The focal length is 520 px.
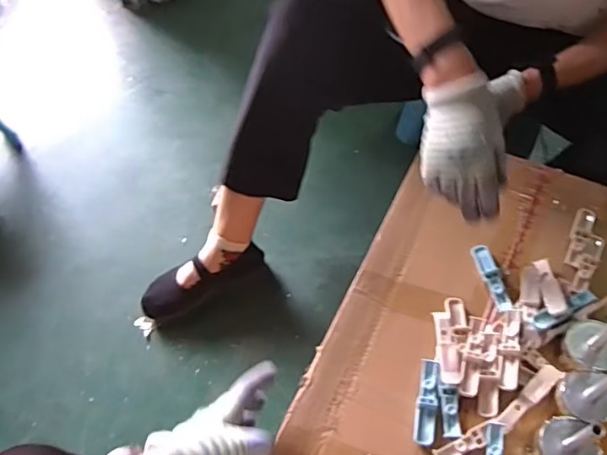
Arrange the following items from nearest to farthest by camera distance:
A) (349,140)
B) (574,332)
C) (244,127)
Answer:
(574,332) → (244,127) → (349,140)

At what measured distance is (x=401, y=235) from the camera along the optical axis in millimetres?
689

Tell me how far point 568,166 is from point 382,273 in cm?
37.2

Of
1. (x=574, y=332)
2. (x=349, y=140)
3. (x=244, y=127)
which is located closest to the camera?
(x=574, y=332)

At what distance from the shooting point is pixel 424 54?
62.7 cm

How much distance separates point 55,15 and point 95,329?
2.886 feet

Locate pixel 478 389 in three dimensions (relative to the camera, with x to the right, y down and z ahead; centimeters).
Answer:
(19.9, 18.6, 56.3)

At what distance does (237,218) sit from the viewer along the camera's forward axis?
0.940 m

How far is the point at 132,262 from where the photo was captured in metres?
1.038

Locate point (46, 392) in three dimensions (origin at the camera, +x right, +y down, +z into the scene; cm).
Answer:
(-45.9, 30.1, 92.7)

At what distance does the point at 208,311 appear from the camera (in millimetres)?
958

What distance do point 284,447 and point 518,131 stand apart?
2.868 ft

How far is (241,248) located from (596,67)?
62.7 centimetres

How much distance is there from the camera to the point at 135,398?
911 millimetres

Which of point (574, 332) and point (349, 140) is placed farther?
point (349, 140)

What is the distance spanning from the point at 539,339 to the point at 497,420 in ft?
0.363

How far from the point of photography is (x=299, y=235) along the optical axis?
107.4 centimetres

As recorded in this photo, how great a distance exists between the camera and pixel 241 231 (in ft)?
3.126

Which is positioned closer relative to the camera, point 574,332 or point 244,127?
point 574,332

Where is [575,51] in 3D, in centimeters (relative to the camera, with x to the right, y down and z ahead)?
(39.3, -24.7, 77.4)

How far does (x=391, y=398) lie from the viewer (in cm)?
57.7

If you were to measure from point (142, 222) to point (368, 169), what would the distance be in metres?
0.495
